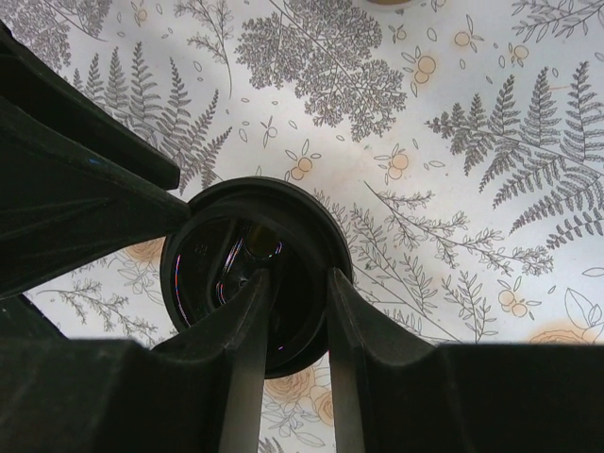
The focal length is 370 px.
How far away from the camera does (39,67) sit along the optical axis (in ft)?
0.438

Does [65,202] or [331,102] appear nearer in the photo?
[65,202]

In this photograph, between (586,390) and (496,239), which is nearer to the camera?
(586,390)

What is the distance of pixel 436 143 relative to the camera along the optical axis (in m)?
0.226

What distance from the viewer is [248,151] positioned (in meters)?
0.254

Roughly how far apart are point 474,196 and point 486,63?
0.258 feet

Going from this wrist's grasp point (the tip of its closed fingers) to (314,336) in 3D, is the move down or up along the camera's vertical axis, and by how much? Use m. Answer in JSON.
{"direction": "down", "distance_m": 0.022}

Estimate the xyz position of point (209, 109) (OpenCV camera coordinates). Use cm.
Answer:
(-6.5, -8.5, 25.8)

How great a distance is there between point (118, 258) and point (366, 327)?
251 mm

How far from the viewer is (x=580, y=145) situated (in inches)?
8.23

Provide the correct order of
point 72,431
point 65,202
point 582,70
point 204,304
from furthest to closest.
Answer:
point 582,70
point 204,304
point 65,202
point 72,431

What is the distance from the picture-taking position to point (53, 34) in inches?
11.15

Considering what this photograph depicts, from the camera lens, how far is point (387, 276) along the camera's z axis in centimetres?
23.9

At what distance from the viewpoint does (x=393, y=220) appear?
236 millimetres

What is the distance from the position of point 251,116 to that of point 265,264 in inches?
5.48

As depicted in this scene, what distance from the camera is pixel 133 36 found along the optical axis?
0.879 feet

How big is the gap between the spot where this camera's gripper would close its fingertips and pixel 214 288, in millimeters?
36

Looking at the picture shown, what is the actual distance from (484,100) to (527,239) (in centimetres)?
8.6

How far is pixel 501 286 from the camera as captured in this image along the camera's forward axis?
0.224m

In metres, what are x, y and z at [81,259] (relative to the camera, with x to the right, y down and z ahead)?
(-0.084, 0.011, 0.139)

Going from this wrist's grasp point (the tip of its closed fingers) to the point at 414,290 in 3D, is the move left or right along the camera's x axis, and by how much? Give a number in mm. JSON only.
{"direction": "right", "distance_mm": 73}

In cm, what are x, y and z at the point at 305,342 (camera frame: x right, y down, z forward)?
(0.1, 4.3, 14.5)

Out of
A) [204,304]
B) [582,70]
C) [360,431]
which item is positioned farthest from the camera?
[582,70]

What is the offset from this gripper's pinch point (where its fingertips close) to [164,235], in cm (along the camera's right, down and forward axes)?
(-5.9, -1.7, 1.2)

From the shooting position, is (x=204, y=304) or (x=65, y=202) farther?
(x=204, y=304)

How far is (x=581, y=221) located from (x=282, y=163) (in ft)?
0.600
